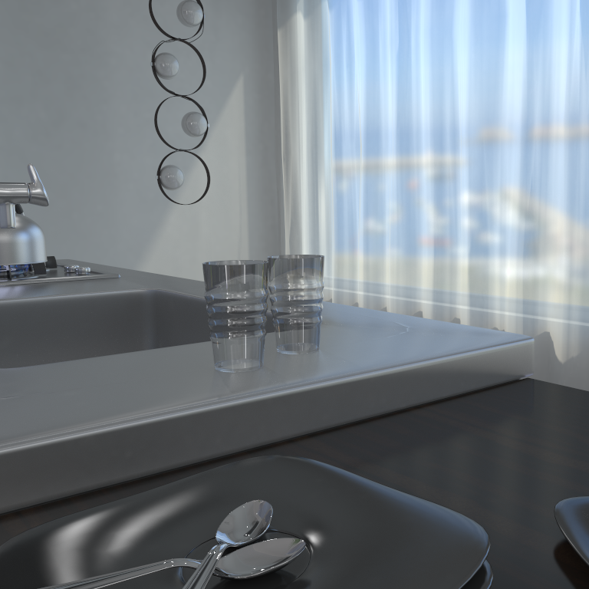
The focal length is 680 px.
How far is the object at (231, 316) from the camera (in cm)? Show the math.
Edge pixels: (235, 260), (237, 371)
Real size ~ 12.5 cm
Size in the image = sqrt((237 - 235)**2 + (371 - 260)**2) = 111 px
Distance = focal length * real size / size in the image = 680 * 12.5 / 111 = 76.6 cm
